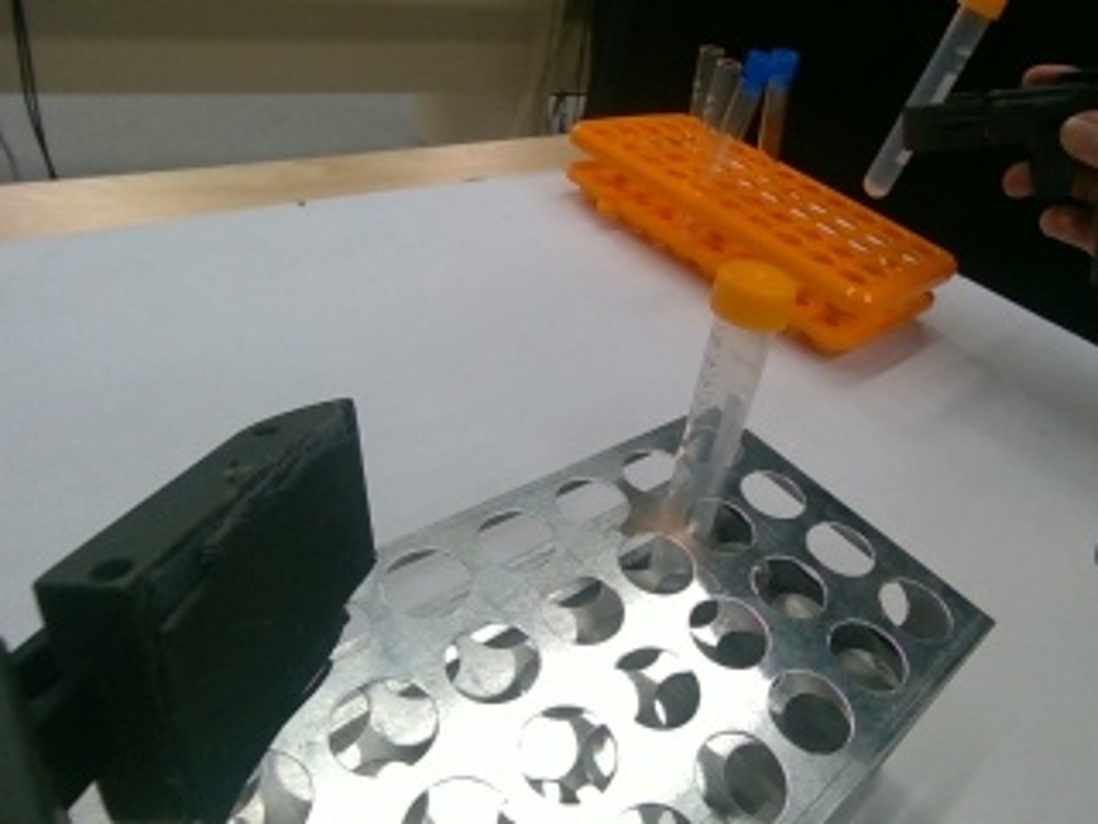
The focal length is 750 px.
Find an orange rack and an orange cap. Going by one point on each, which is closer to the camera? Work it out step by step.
Orange rack: at (698, 193), depth ≈ 44.7 cm
Orange cap: at (753, 296), depth ≈ 18.3 cm
Depths: 18.3 < 44.7
Closer: orange cap
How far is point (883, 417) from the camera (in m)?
0.394
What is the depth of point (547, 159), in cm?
62.0
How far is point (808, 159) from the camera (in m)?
1.290
